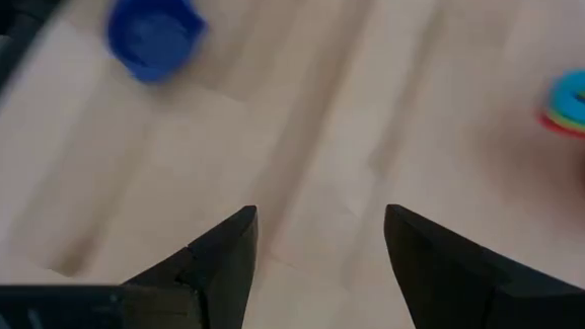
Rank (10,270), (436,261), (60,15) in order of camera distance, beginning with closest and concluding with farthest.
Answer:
(436,261) → (10,270) → (60,15)

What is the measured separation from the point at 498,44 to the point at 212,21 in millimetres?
199

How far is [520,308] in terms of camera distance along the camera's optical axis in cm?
5.2

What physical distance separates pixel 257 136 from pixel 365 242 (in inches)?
3.64

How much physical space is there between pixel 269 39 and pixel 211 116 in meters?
0.065

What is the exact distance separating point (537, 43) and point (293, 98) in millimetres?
181

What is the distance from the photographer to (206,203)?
0.193 metres

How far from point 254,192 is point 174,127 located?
2.52 inches

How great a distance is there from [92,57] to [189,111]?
7.1 cm

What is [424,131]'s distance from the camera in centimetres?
21.3

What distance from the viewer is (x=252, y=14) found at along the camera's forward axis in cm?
21.7

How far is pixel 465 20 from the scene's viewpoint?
231mm

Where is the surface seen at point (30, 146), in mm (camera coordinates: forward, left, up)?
(191, 156, 11)

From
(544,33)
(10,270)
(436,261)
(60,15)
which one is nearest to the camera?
(436,261)

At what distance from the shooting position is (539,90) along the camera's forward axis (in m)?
0.226

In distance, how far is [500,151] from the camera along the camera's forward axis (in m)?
0.215

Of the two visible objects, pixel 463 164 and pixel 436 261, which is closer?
pixel 436 261

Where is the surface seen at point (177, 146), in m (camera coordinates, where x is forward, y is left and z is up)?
(0.198, 0.070, 0.011)

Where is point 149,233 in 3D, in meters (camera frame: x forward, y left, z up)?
(0.188, 0.083, -0.040)

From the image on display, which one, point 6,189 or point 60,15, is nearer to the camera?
point 6,189

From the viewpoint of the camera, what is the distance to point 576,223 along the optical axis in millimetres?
211

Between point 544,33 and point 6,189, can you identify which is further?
point 544,33

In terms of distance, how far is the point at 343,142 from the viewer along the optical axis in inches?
8.15
